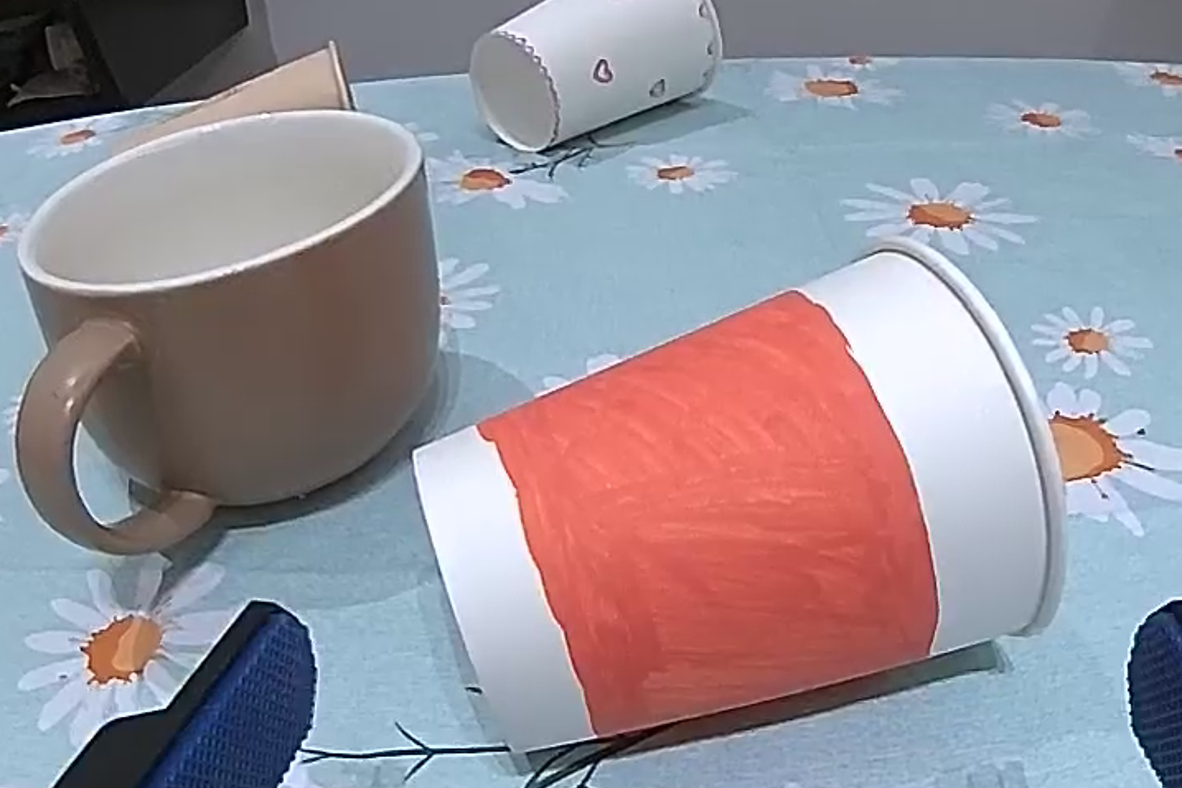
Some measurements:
For a person standing where the camera is and facing the same way, which hand, right or left, is nearer to the orange-banded paper cup seen at (815, 492)?
a. right b. left
Answer:
a.
Suppose two grippers wait at opposite side edges of the image. Which one, left or right, has the shorter reach to the orange-banded paper cup seen at (815, 492)?
a. right b. left
Answer:
a.
If this photo were rotated 180 degrees, which would then sit nearer the bottom edge, the beige mug seen at (228, 284) or the orange-banded paper cup seen at (815, 492)?
a. the orange-banded paper cup b. the beige mug
Answer:
b.
